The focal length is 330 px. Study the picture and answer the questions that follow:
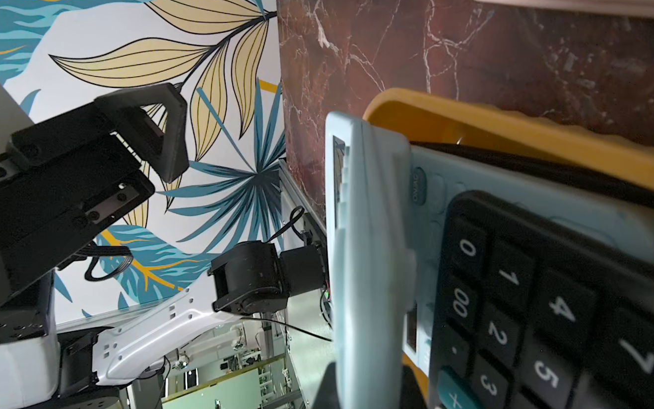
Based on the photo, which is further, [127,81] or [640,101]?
[127,81]

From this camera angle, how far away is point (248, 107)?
69.5 centimetres

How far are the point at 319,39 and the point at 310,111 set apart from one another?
10.8 centimetres

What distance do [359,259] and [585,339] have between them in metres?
0.064

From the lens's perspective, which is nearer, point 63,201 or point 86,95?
point 63,201

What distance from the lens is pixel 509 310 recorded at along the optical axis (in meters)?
0.100

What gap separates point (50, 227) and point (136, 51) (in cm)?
48.1

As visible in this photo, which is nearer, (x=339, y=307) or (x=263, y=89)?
(x=339, y=307)

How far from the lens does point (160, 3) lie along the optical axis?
58.0 cm

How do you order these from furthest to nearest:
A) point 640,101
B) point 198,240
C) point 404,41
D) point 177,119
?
point 198,240, point 404,41, point 177,119, point 640,101

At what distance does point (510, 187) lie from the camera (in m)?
0.109

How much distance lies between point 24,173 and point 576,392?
0.285 meters

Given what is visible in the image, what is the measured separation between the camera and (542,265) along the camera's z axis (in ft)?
0.286

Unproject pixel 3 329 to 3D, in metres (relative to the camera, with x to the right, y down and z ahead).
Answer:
(-0.254, 0.093, 0.311)

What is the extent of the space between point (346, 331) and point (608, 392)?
6.9cm

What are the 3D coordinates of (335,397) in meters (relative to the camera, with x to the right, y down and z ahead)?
(0.002, 0.042, 0.080)

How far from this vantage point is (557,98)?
0.459 ft

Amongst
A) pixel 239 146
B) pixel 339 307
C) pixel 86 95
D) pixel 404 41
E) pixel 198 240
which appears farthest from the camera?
pixel 198 240

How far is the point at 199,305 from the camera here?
0.458 metres

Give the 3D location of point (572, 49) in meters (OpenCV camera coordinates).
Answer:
(0.107, -0.063, 0.130)

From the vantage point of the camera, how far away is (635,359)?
6.8 cm

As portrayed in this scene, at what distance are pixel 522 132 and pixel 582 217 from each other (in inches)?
1.14

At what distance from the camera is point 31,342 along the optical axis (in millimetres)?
370
